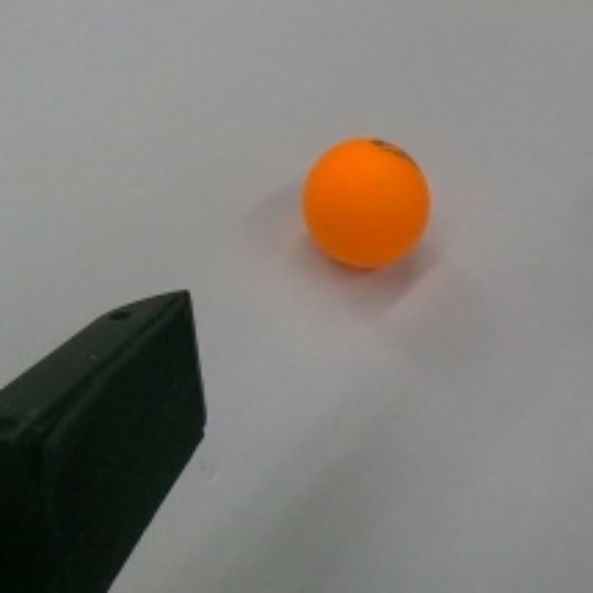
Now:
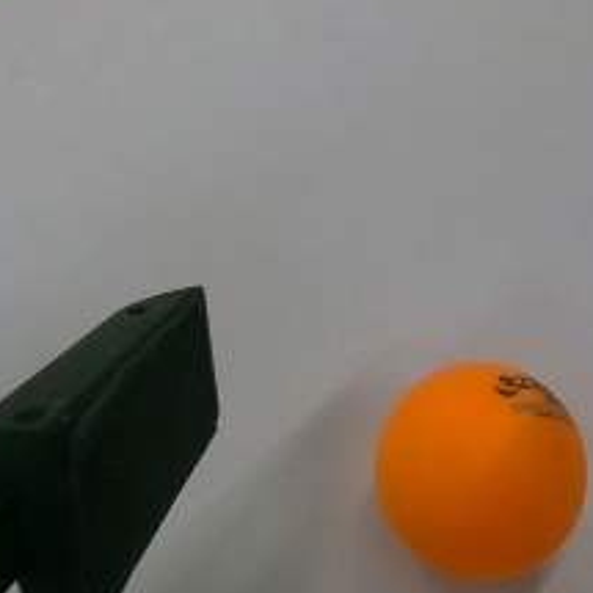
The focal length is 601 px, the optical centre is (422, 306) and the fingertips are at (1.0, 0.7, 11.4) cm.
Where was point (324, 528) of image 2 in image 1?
[272, 256]
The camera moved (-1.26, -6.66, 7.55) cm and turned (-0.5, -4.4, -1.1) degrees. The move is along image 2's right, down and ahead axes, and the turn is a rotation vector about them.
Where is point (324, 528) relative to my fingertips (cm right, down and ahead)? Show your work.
In image 1: (272, 256)
Lens distortion: small
With the camera's turn undone = (272, 256) rotated by (0.5, 4.4, 1.1) degrees = (321, 249)
Shift in y = 249 - 528 = -279 px
Pixels from centre = 249 - 306 = -57 px
Depth = (focal length * move down - pixels from centre * move ahead) / shift = (601 * (-6.66) - (-57) * 7.55) / (-279) = (-4002.66 - (-430.35)) / (-279) = -3572.31 / (-279) = 12.8 cm
Right of the camera = (x - centre x) * depth / focal length = (324 - 422) * 12.8 / 601 = -2.1 cm
Down from the camera = (y - centre y) * depth / focal length = (528 - 306) * 12.8 / 601 = 4.7 cm
From the fingertips = (right, down, depth) - fingertips = (-2.1, 4.7, 12.8) - (1.0, 0.7, 11.4) = (-3.1, 4.0, 1.4) cm
Between the fingers? no
